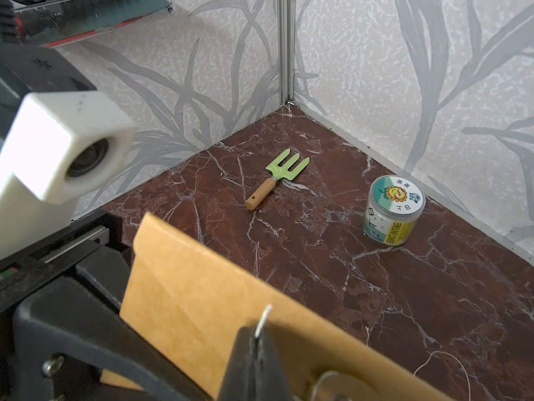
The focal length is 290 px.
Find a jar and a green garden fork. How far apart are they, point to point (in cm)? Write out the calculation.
Jar: pixel (396, 205), depth: about 46.1 cm
Green garden fork: pixel (279, 169), depth: about 64.5 cm
Offset in the image plane: about 17.8 cm
Depth offset = 64.5 - 46.1 = 18.4 cm
Total distance = sqrt(offset in the image plane^2 + depth offset^2) = sqrt(17.8^2 + 18.4^2) = 25.6 cm
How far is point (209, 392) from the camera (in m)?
0.12
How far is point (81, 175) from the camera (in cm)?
10.3
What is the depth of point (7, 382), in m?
0.12
